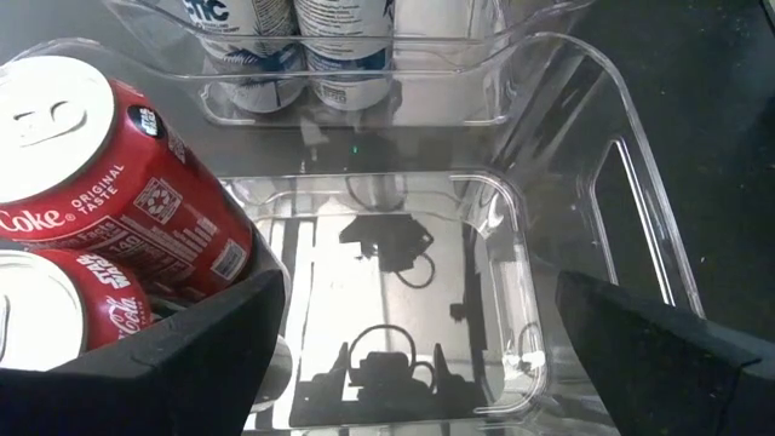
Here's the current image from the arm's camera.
**Quick one: fingertip distance to the red soda can at (74, 303)?
(a) 9 cm (b) 37 cm (c) 5 cm (d) 19 cm**
a

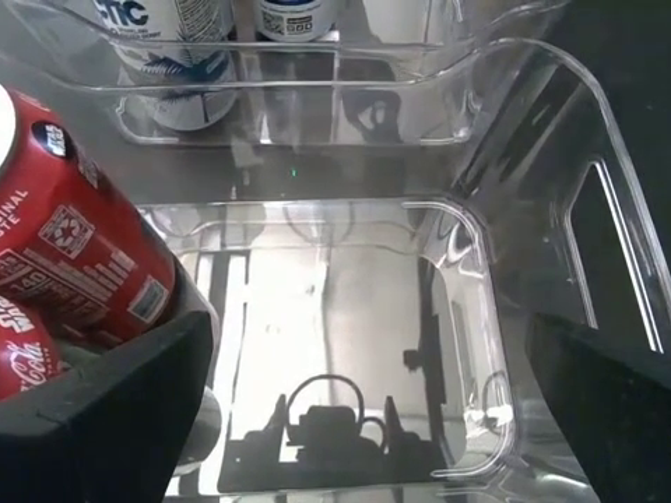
**Quick one: fingertip distance to the can at (13, 224)?
(a) 10 cm (b) 6 cm**
a

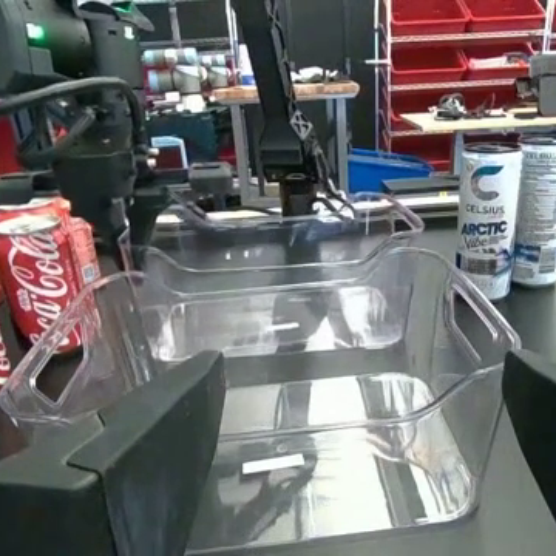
**Quick one: fingertip distance to the red soda can at (30, 246)?
(a) 140 cm (b) 22 cm (c) 41 cm (d) 76 cm**
c

